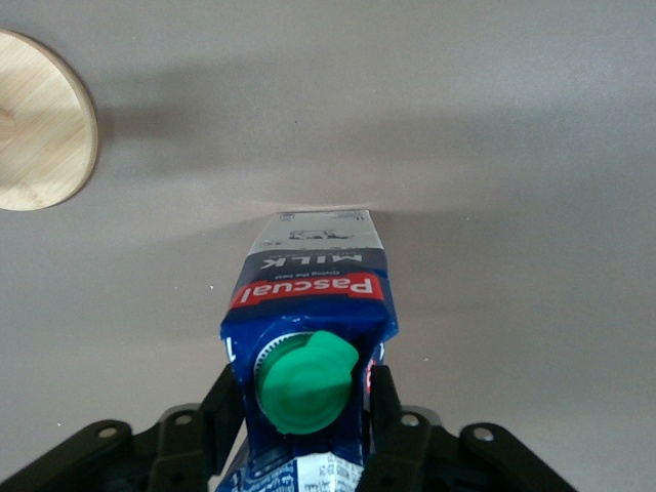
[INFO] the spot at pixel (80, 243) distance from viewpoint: 12.4 inches
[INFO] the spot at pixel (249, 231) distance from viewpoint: 12.4 inches
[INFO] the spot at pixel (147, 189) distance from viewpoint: 11.9 inches
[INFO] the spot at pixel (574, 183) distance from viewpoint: 12.0 inches
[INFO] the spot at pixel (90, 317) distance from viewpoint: 13.2 inches
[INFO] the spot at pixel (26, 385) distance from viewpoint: 13.9 inches
